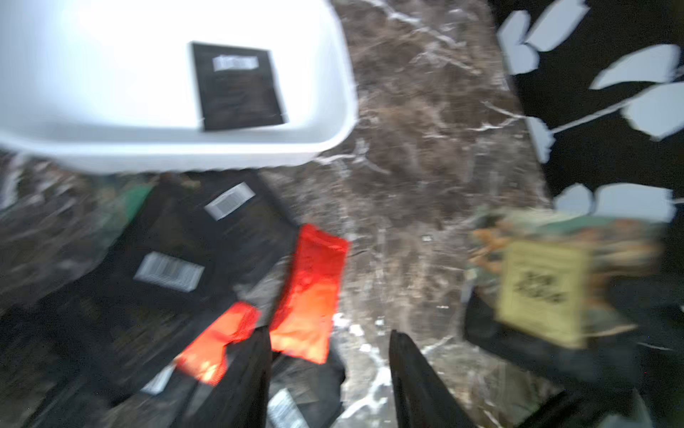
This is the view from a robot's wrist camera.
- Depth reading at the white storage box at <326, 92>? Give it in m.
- about 0.233 m
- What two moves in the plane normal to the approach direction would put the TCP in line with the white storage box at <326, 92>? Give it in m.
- 0.010 m to the left / 0.077 m up
